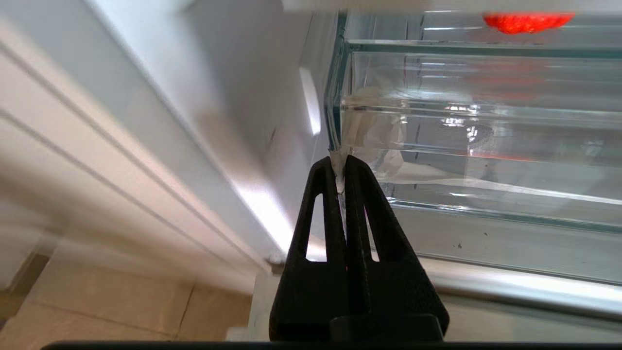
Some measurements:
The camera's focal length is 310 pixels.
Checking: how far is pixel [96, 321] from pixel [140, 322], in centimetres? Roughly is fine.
16cm.
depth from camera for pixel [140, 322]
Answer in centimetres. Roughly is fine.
98cm.
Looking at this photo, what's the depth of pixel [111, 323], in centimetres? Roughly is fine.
99cm.
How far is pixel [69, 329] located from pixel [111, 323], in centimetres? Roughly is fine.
14cm.
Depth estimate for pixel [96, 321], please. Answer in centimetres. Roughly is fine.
101cm.
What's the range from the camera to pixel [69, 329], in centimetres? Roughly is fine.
100cm.
